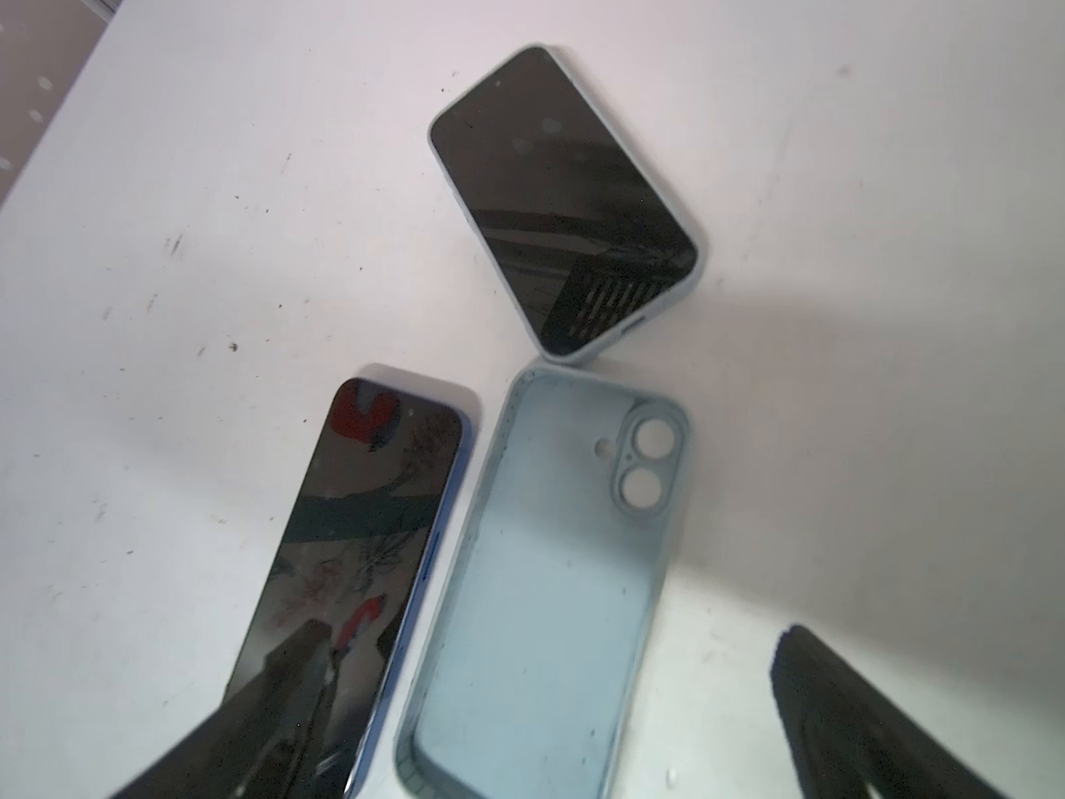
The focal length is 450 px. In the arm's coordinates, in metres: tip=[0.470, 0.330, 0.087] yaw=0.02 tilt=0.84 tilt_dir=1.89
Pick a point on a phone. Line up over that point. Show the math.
Phone: pixel (596, 254)
Spot straight below the gripper: (613, 610)
Offset right in the image ~ 0.001 m
Offset up in the image ~ 0.127 m
Image right, in the arm's axes = (cos(yaw), sin(yaw)) = (cos(0.02), sin(0.02)) = (1.000, 0.020)
Image up, in the arm's axes = (-sin(yaw), cos(yaw)) = (-0.020, 1.000)
Move = offset right * image right + offset up * image up = 0.001 * (1.000, 0.020) + 0.127 * (-0.020, 1.000) = (-0.002, 0.127) m
Target = tip + move = (0.470, 0.330) + (-0.002, 0.127) = (0.468, 0.457) m
Length of the move = sqrt((-0.002)**2 + 0.127**2) = 0.127 m
Lined up before the move (within 0.02 m)? 0.127 >= 0.02, so no
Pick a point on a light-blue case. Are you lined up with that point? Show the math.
Light-blue case: pixel (529, 667)
Spot straight below the gripper: (613, 610)
Offset right in the image ~ -0.031 m
Offset up in the image ~ -0.018 m
Image right, in the arm's axes = (cos(yaw), sin(yaw)) = (cos(0.02), sin(0.02)) = (1.000, 0.020)
Image up, in the arm's axes = (-sin(yaw), cos(yaw)) = (-0.020, 1.000)
Move = offset right * image right + offset up * image up = -0.031 * (1.000, 0.020) + (-0.018) * (-0.020, 1.000) = (-0.031, -0.019) m
Target = tip + move = (0.470, 0.330) + (-0.031, -0.019) = (0.439, 0.311) m
Length of the move = sqrt((-0.031)**2 + (-0.019)**2) = 0.036 m
Lined up (within 0.02 m)? 0.036 >= 0.02, so no
